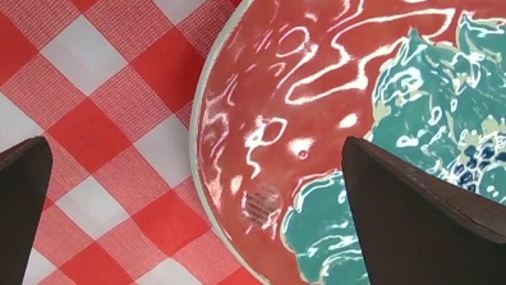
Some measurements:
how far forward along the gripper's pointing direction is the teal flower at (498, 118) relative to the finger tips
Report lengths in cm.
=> 6.4 centimeters
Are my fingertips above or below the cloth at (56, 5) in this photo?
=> below
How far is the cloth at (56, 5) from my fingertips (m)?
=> 0.116 meters
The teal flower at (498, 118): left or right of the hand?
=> right
